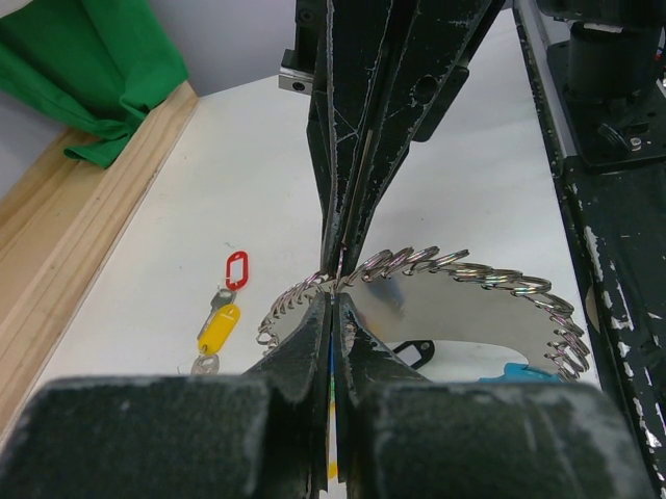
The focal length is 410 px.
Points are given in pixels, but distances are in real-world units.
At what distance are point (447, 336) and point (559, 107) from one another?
0.310 meters

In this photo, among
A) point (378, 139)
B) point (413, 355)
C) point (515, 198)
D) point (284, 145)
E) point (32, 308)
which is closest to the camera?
point (378, 139)

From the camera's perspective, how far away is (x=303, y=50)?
18.2 centimetres

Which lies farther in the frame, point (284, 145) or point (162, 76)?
point (162, 76)

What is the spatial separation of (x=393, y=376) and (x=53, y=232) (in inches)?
25.88

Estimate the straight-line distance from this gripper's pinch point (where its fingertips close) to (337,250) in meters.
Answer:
0.023

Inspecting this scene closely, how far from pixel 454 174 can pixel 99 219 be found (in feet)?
1.350

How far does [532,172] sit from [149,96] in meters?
0.549

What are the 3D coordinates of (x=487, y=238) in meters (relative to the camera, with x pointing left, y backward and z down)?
(-0.116, -0.316, -0.008)

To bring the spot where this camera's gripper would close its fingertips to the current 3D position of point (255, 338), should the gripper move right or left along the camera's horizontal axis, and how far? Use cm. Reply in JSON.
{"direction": "left", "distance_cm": 6.7}

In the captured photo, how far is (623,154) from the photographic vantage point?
307 millimetres

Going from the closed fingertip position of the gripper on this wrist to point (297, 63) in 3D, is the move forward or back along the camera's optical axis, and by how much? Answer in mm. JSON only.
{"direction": "forward", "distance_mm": 38}

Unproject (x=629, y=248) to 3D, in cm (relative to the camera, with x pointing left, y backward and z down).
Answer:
(-19.3, -26.7, 0.0)

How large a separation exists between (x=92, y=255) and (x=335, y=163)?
0.432 metres

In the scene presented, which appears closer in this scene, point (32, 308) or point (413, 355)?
point (413, 355)

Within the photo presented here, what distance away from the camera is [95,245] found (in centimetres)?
47.4

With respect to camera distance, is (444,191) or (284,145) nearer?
(444,191)

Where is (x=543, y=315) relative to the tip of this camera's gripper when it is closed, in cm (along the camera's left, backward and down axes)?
(-7.7, 0.2, 0.5)

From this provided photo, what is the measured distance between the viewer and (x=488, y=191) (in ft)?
1.135

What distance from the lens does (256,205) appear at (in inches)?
17.86

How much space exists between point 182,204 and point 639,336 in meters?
0.477

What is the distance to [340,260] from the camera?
0.164 meters

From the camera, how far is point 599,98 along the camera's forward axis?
0.337 metres

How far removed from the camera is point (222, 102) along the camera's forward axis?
2.206 ft

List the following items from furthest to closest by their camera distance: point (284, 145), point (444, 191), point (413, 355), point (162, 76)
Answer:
point (162, 76), point (284, 145), point (444, 191), point (413, 355)

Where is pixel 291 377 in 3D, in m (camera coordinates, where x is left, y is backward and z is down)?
(0.009, -0.075, 0.024)

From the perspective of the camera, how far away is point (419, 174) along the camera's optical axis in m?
0.390
